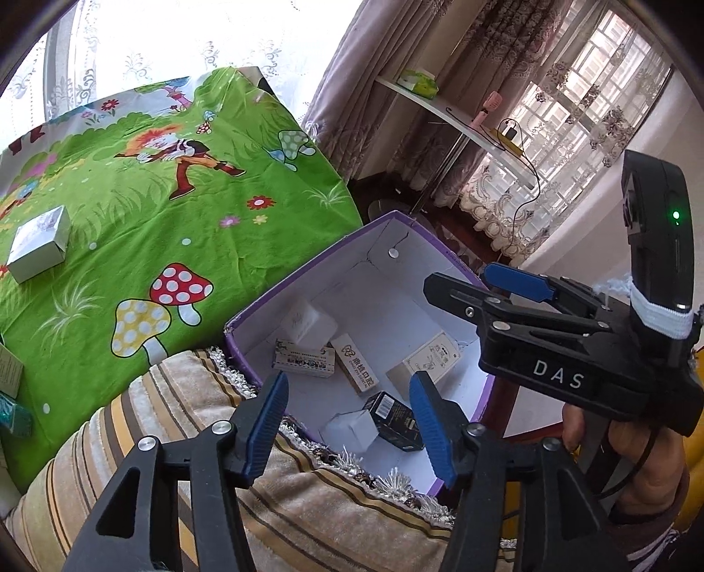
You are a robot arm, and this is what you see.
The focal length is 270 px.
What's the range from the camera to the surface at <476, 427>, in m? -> 0.074
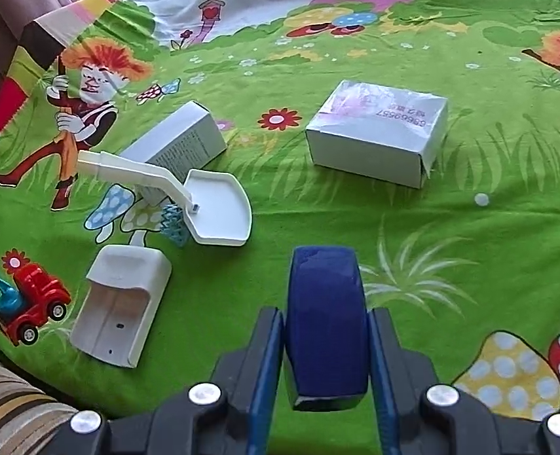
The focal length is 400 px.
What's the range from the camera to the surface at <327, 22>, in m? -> 0.454
